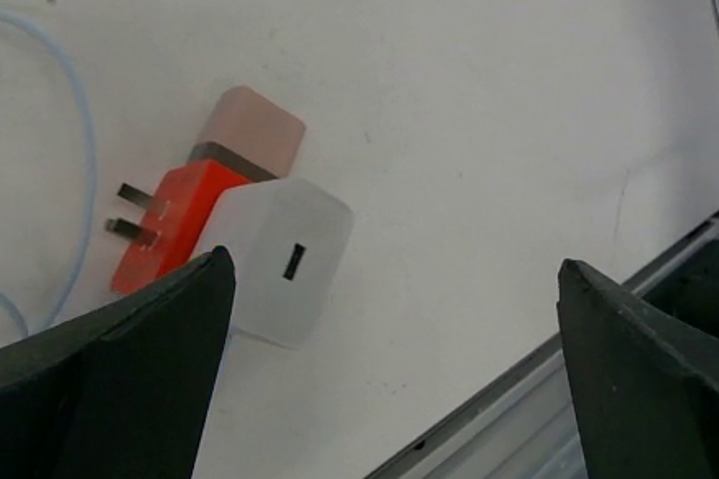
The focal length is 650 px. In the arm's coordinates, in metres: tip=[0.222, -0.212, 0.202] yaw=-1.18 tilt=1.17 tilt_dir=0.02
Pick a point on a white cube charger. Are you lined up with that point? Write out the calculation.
White cube charger: at (282, 229)
Going straight down, the gripper lands at: (251, 274)
Gap right in the image ≈ 0.010 m
Gap up in the image ≈ 0.014 m
Image right, in the arm's axes = (cos(yaw), sin(yaw)) = (cos(-1.18), sin(-1.18)) = (0.381, -0.925)
Image up, in the arm's axes = (-sin(yaw), cos(yaw)) = (0.925, 0.381)
Move = gap right * image right + gap up * image up = 0.010 * (0.381, -0.925) + 0.014 * (0.925, 0.381) = (0.017, -0.004) m
Goal = tip + move = (0.222, -0.212) + (0.017, -0.004) = (0.239, -0.216) m
Length of the move = sqrt(0.017^2 + (-0.004)^2) = 0.017 m
Lined up (within 0.02 m)? 0.017 < 0.02, so yes
